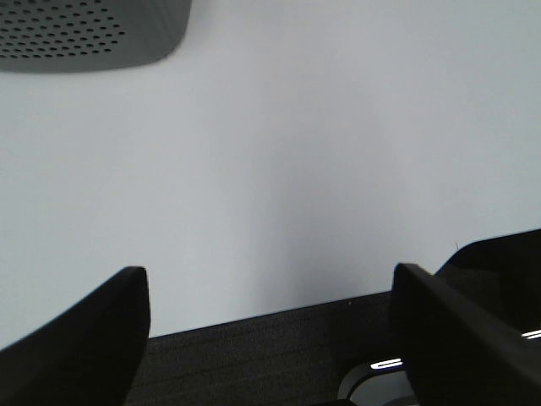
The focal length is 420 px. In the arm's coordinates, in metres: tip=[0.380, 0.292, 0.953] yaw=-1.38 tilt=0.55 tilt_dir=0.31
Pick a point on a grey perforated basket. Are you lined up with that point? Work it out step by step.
Grey perforated basket: at (85, 35)
Where the gripper would land: (282, 272)
Gap right in the picture: about -0.150 m
Gap up in the picture: about 0.177 m
Picture right, in the arm's axes = (cos(yaw), sin(yaw)) = (cos(-1.38), sin(-1.38)) = (0.190, -0.982)
Picture up, in the arm's axes = (-sin(yaw), cos(yaw)) = (0.982, 0.190)
Move = gap right * picture right + gap up * picture up = -0.150 * (0.190, -0.982) + 0.177 * (0.982, 0.190) = (0.145, 0.181) m
New position = tip + move = (0.380, 0.292) + (0.145, 0.181) = (0.525, 0.473) m
Distance to move = sqrt(0.145^2 + 0.181^2) = 0.232 m
Lined up (within 0.02 m)? 0.232 >= 0.02, so no
